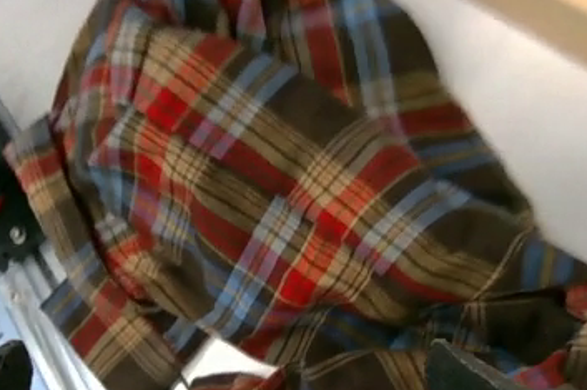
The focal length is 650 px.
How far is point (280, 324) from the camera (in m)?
0.391
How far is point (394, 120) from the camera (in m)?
0.410
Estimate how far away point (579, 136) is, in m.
0.391
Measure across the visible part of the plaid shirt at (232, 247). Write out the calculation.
True size: about 31.1 cm
Edges: (75, 348), (456, 105)
Size in pixels = sqrt((456 - 75)^2 + (348 - 105)^2) = 452 px
